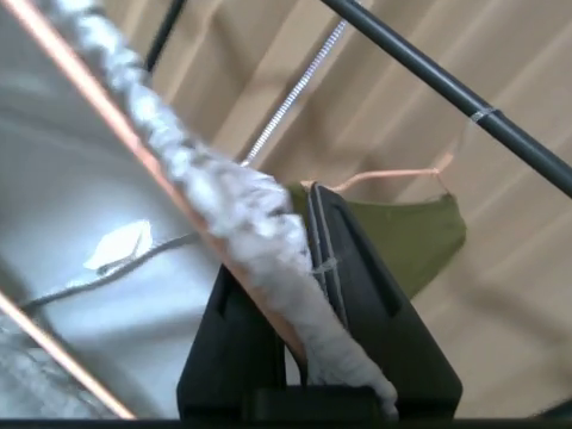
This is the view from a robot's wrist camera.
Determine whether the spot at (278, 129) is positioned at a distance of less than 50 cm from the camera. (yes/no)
No.
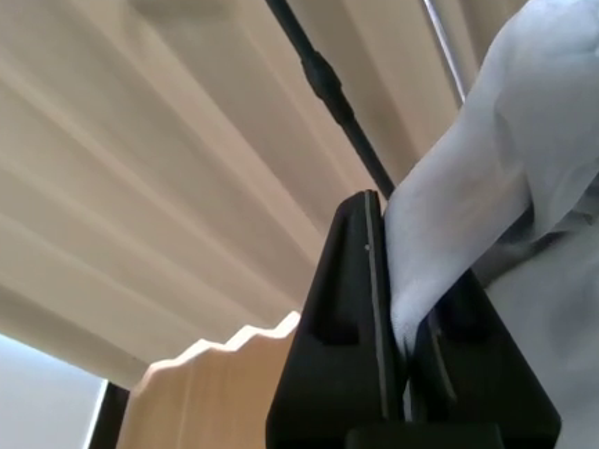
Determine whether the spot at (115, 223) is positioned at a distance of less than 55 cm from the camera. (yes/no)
No.
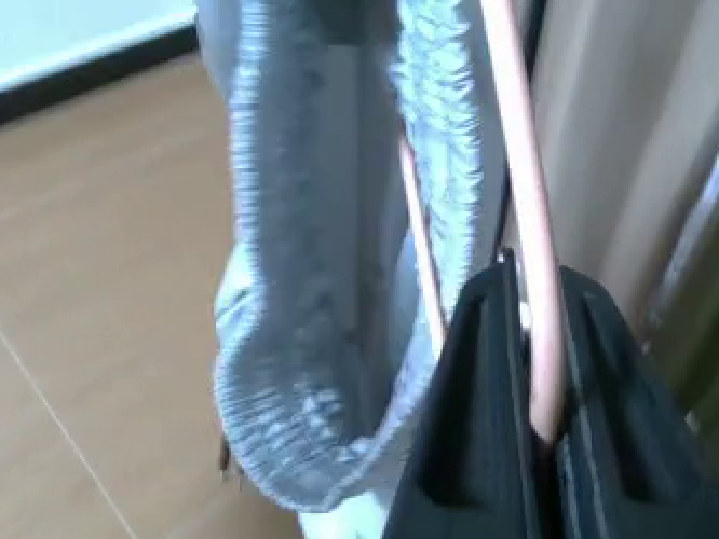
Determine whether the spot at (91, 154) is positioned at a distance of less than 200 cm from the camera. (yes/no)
Yes.
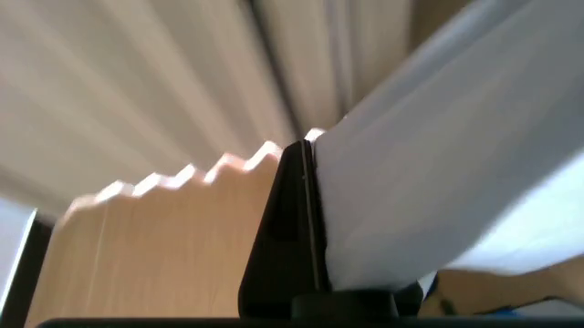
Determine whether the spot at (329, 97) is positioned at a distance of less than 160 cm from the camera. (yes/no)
Yes.
